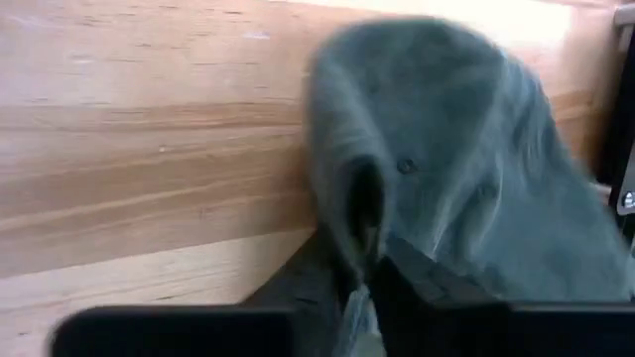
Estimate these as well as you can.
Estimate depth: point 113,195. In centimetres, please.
11.1 cm
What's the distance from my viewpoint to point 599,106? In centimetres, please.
20.3 cm
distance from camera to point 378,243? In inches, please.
3.4 in
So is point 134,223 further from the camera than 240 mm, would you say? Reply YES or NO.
NO
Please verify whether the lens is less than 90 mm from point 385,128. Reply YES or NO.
NO
